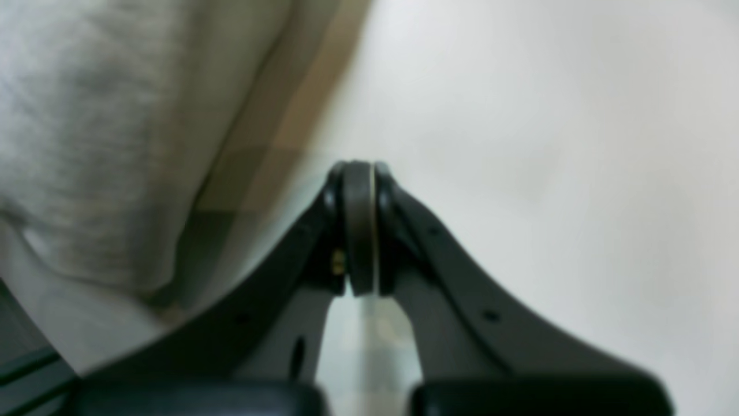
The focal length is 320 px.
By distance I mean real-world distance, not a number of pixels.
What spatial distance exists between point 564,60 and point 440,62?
0.041 meters

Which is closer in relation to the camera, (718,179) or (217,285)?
(718,179)

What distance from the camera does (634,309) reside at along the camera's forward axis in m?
0.109

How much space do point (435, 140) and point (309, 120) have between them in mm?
50

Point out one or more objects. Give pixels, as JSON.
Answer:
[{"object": "t-shirt", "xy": [87, 145]}]

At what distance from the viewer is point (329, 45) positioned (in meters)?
0.123

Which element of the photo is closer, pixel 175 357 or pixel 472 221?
pixel 175 357

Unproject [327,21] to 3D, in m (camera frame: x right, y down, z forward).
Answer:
(-0.017, -0.073, 0.122)

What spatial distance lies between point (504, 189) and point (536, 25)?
5.7 cm

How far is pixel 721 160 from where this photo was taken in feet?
0.332

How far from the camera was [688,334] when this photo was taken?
107mm

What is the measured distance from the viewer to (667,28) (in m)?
0.101

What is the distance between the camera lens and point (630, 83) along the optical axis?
0.104 metres

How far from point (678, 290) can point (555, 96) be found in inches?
3.08

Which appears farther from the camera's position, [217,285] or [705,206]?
[217,285]

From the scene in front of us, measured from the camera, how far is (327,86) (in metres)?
0.124

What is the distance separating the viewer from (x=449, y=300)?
0.205ft

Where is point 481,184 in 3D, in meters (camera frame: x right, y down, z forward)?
(0.040, -0.009, 0.115)
